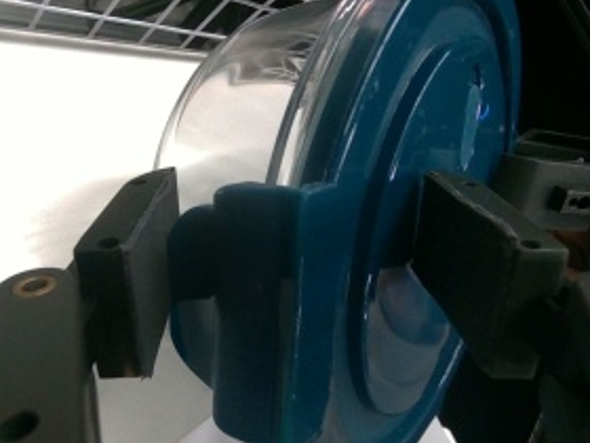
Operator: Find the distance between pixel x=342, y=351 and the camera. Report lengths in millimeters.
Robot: 106
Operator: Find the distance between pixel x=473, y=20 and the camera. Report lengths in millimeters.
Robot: 131
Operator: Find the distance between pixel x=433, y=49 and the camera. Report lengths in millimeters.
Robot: 111
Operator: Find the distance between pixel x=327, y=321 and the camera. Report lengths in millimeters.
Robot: 92
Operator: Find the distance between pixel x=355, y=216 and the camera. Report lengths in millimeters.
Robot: 93
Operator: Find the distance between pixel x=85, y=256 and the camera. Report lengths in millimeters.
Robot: 73
